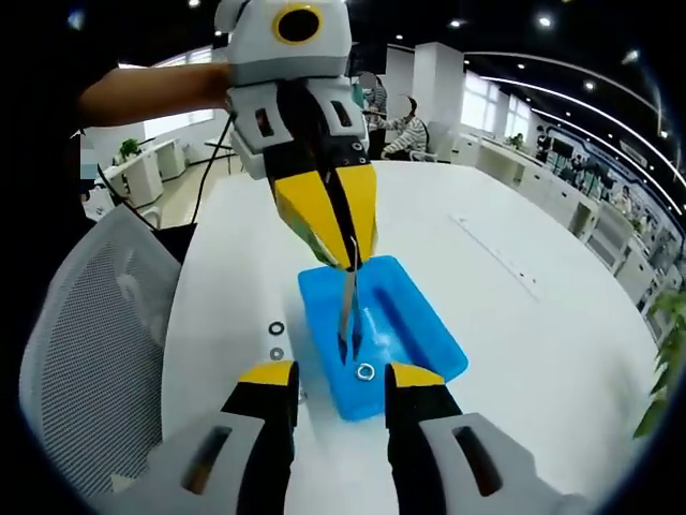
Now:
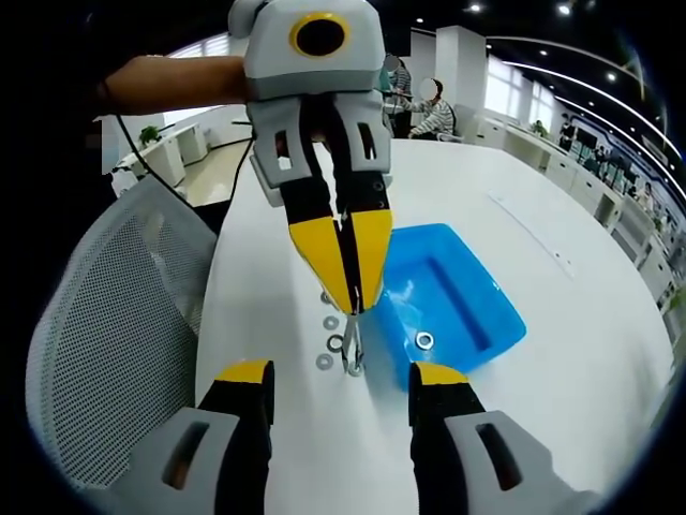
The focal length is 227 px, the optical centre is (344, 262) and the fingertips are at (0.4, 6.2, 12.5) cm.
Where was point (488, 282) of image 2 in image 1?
[430, 316]
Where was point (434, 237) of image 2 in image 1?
[383, 269]
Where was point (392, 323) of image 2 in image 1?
[334, 356]
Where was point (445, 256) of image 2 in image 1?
[392, 288]
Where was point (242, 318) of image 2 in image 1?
[202, 356]
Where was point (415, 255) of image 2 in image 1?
[365, 286]
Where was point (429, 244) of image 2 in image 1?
[378, 275]
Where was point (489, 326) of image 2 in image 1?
[433, 358]
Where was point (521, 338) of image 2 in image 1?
[463, 371]
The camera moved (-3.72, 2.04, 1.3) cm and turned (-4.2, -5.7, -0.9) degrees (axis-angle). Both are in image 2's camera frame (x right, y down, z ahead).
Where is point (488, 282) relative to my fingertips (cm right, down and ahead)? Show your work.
Match in image 1: (430, 316)
Lens distortion: too large to triangulate
Depth ≈ 19.9 cm
Right of the camera ≈ 14.7 cm
Down from the camera ≈ 2.1 cm
From the fingertips = (right, down, depth) - fingertips = (14.7, 2.1, 19.9) - (0.4, 6.2, 12.5) = (14.3, -4.1, 7.4) cm
Is that point where the fingertips would close? no
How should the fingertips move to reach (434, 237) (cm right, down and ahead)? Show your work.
Match in image 1: (383, 269)
Lens distortion: too large to triangulate
Depth ≈ 26.7 cm
Right of the camera ≈ 11.2 cm
Down from the camera ≈ -3.1 cm
From the fingertips = (right, down, depth) - fingertips = (11.2, -3.1, 26.7) - (0.4, 6.2, 12.5) = (10.8, -9.3, 14.2) cm
Is that point where the fingertips would close? no
